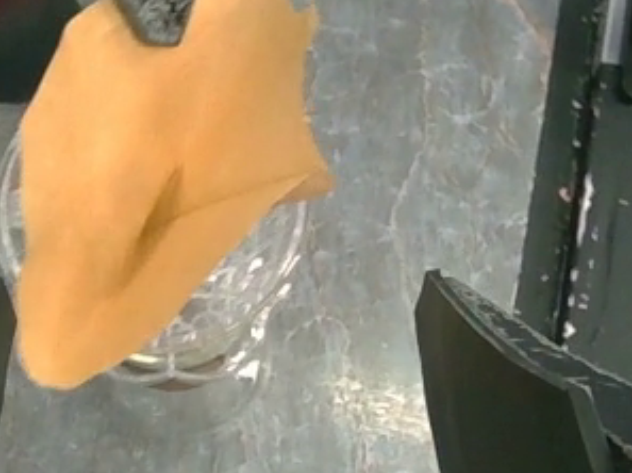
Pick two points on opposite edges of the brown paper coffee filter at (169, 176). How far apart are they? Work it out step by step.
True span ≈ 8.5 cm
Edges: (22, 176), (330, 176)
Apparent span = 330 − 22 = 308 px
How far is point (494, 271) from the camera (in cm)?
51.0
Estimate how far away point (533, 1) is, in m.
0.582
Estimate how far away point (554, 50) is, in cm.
57.0
